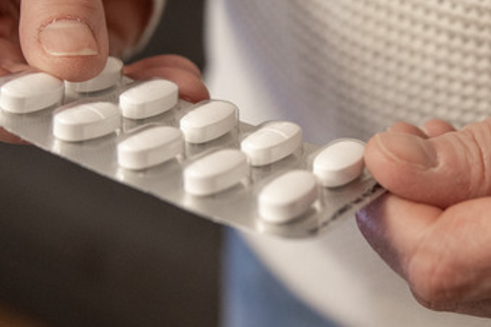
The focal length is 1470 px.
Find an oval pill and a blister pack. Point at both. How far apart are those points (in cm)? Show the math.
Oval pill: at (86, 120), depth ~ 35.9 cm
Blister pack: at (184, 148), depth ~ 36.6 cm
Difference across the image ~ 2.4 cm
Depth difference = 36.6 - 35.9 = 0.7 cm
Straight-line distance = sqrt(difference across the image**2 + depth difference**2) = sqrt(2.4**2 + 0.7**2) = 2.5 cm
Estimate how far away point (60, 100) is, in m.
0.367
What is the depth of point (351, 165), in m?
0.361
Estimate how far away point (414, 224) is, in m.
0.350
